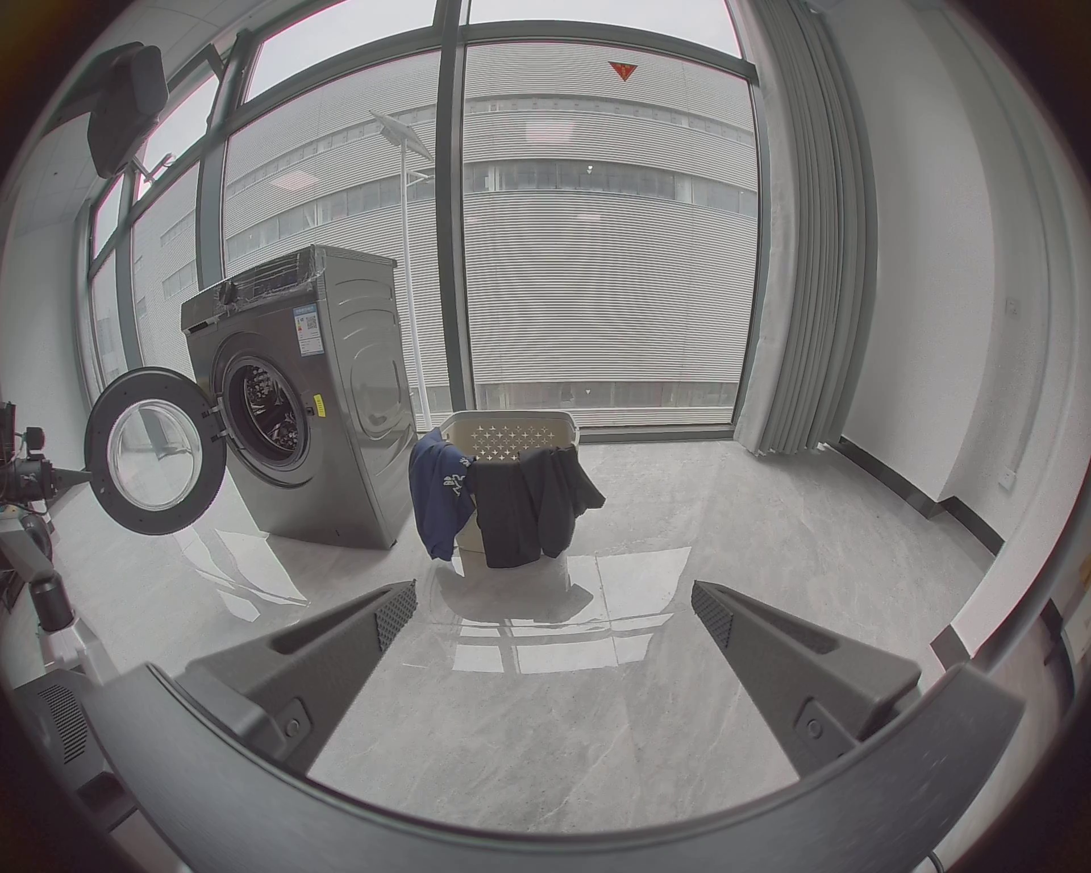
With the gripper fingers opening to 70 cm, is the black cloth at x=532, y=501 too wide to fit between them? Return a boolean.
False
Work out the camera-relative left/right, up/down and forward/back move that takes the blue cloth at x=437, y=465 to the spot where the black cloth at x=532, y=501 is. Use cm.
Right 21.4 cm, down 8.5 cm, forward 2.5 cm.
